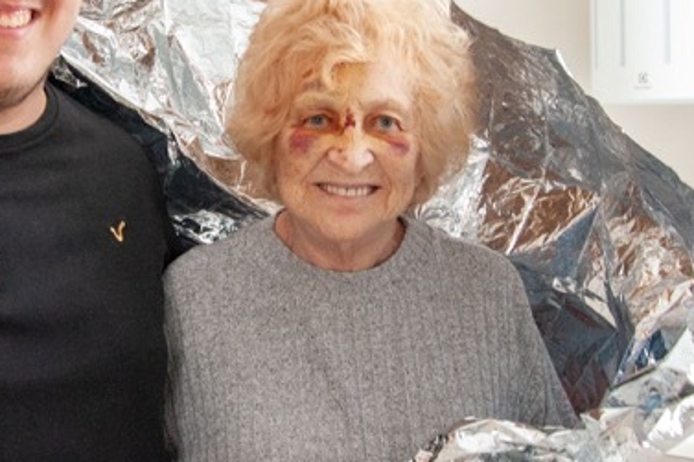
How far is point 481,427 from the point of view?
1199 mm

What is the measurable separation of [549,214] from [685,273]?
169mm

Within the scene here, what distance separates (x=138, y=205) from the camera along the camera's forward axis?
1.33 metres

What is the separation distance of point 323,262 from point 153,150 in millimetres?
266

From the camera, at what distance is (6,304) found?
1.13m

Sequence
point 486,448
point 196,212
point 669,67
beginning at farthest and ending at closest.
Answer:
point 669,67, point 196,212, point 486,448

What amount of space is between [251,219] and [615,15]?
2116 mm

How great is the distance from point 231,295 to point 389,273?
170 millimetres

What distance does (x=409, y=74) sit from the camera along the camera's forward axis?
4.27 feet

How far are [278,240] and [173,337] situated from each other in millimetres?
157

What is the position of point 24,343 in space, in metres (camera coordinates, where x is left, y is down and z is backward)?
(0.30, 0.11, -1.14)

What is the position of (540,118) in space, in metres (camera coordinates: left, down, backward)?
(-0.22, -0.13, -1.46)

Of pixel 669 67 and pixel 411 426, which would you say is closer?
pixel 411 426

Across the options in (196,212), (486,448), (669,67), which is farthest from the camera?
(669,67)

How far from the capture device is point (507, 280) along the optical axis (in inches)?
54.2

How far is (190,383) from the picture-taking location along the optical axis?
1301 mm

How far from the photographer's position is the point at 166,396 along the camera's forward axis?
1342 millimetres

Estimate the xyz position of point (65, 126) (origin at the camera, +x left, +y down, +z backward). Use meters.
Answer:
(0.30, -0.11, -1.28)

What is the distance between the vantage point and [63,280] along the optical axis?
1183 millimetres

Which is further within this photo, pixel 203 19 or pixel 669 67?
pixel 669 67

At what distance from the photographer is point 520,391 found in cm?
134

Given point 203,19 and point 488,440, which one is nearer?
point 488,440

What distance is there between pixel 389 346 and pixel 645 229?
1.10 feet
